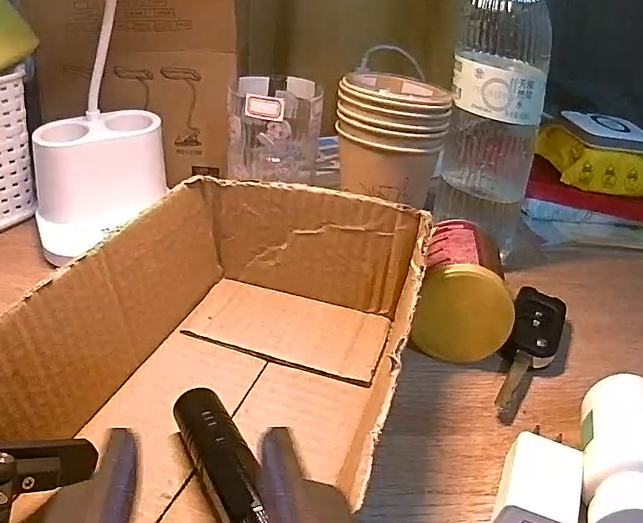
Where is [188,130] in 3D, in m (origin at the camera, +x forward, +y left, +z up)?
(0.369, 0.097, 0.100)

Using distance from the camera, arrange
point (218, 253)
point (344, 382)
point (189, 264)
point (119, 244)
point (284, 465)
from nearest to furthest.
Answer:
point (284, 465), point (119, 244), point (344, 382), point (189, 264), point (218, 253)

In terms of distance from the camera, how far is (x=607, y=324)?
318 millimetres

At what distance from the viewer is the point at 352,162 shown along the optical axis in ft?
1.055

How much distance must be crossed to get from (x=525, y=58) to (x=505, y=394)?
0.192m

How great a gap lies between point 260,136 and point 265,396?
0.158m

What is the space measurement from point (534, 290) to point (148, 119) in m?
0.287

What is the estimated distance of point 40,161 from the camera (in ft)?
0.986

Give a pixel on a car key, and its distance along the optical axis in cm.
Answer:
[530, 336], 27.2 cm

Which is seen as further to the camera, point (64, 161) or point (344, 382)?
point (64, 161)

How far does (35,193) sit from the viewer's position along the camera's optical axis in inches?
13.49

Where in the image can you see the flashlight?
(223,470)

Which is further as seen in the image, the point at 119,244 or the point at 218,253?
the point at 218,253

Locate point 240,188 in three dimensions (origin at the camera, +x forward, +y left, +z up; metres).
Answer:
(0.274, 0.043, 0.039)

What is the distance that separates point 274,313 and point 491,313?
4.56 inches

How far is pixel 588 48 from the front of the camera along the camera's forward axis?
1.844ft

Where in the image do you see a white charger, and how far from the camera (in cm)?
(535,504), 17.3 cm

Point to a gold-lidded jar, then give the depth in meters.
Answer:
(460, 302), 0.251 meters

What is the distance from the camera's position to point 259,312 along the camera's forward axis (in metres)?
0.277

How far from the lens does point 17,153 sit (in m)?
0.312

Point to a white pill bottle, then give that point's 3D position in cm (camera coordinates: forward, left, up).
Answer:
(623,462), at (17.5, -13.0, -7.6)

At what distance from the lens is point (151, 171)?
0.340 m
